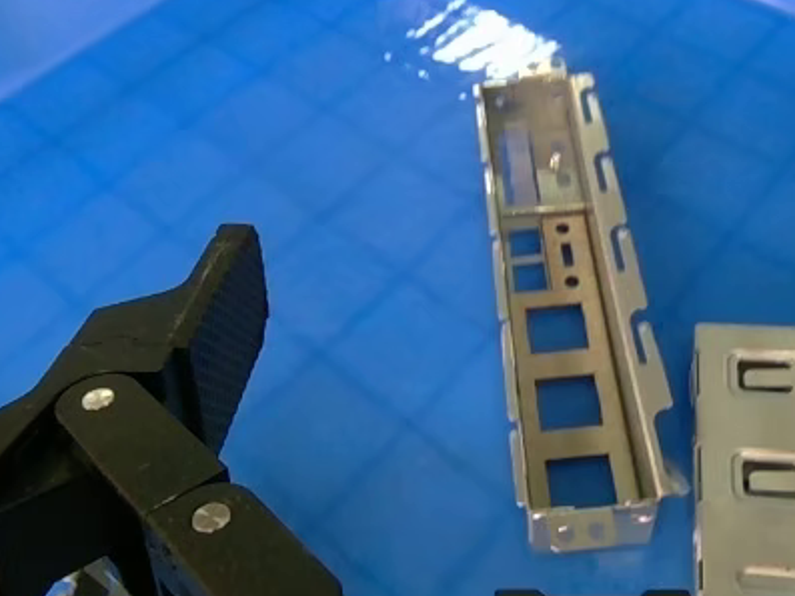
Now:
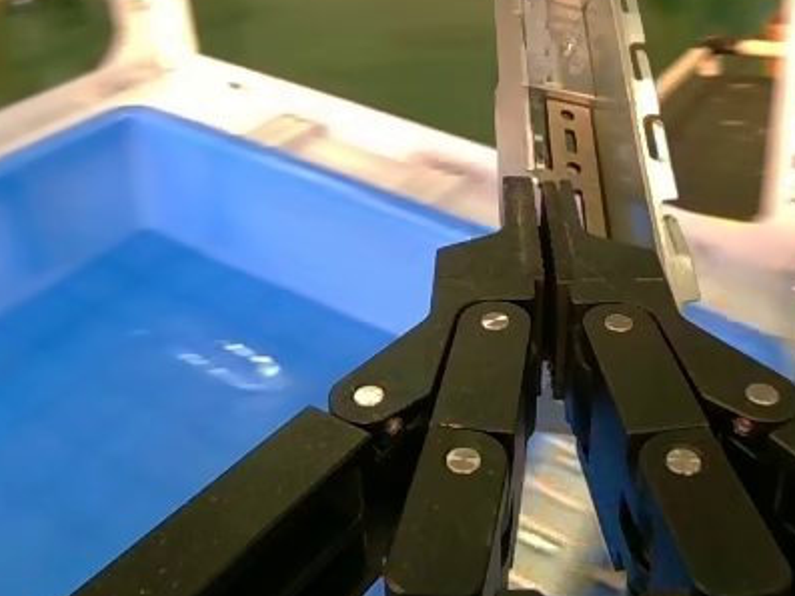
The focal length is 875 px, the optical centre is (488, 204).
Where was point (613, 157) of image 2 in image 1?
moved
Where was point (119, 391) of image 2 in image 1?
[361, 43]
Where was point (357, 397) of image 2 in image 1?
on the gripper
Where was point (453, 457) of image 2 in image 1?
on the gripper
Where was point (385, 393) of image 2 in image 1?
on the gripper
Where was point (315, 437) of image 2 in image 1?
on the gripper
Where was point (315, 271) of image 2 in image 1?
out of view
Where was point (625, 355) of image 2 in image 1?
on the gripper
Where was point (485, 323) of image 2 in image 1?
on the gripper
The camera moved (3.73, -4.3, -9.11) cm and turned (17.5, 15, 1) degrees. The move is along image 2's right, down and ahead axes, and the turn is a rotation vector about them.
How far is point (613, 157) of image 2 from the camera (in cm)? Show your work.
In image 1: it moved, so can't triangulate
Depth ~ 19.1 cm
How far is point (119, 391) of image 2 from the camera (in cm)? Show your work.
In image 1: (361, 43)
Lens distortion: small
Corrected for the turn = (361, 43) rotated by (-17.5, -15, -1) degrees = (112, 317)
Shift in y = 317 - 391 = -74 px
Pixels from centre = 317 - 204 = 113 px
Depth = (focal length * move down - pixels from centre * move ahead) / shift = (875 * (-4.3) - 113 * (-9.11)) / (-74) = (-3762.5 - (-1029.43)) / (-74) = -2733.07 / (-74) = 36.9 cm
